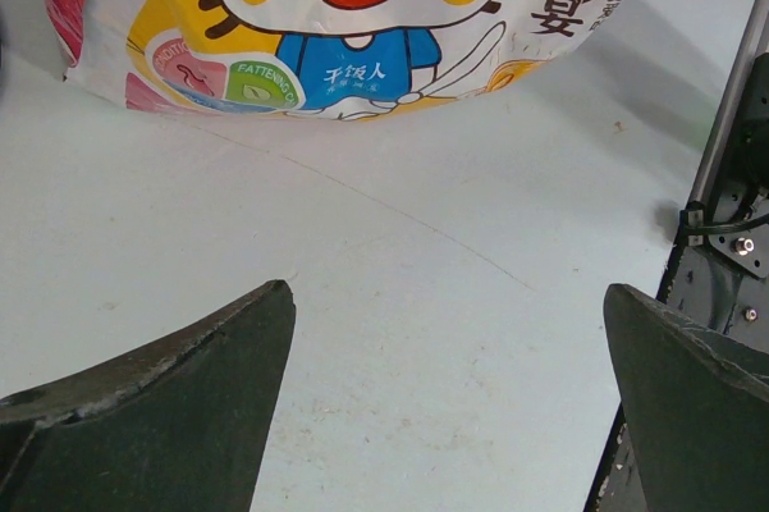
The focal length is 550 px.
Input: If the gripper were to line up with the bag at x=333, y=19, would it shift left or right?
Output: left
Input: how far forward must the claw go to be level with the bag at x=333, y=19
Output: 4.3 in
